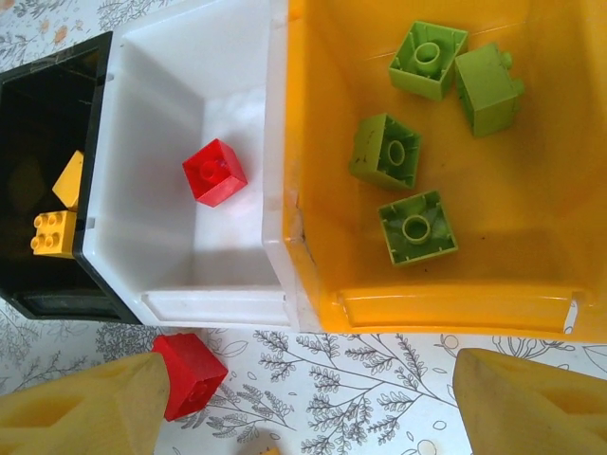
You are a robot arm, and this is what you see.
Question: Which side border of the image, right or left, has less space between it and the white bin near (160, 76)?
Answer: left

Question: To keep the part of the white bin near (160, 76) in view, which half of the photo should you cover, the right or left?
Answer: right

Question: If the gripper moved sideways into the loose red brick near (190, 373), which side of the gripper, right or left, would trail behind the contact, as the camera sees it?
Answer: right

